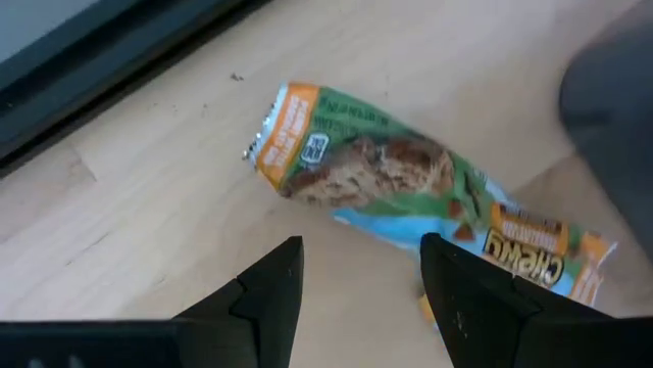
Distance between the spot at x=260, y=239 and the spot at x=533, y=123 please
I need it in cm.
Approximately 11.5 centimeters.
Depth to the spot at x=605, y=229, please. I need it in cm.
Maybe 13.6 centimeters.
Tell me the distance between the spot at x=605, y=229 and the spot at x=570, y=46. I need it in cm.
My estimate is 7.6 centimeters.
